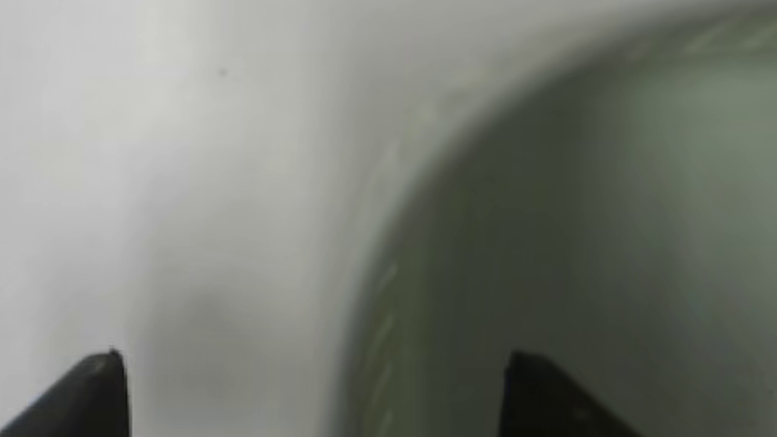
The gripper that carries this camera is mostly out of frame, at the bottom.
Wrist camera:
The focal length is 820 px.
In gripper terms, how much left/right and up/down until the tool tip points at the basket @ (565, 273)?
Options: left: 50 millimeters, up: 1 millimeter | right: 50 millimeters, up: 1 millimeter
right: 50 millimeters, up: 1 millimeter
Question for the scene: gripper goes 100 millimeters ahead in its facing direction — is the basket @ (565, 273) still beyond it?
Options: No | Yes
No
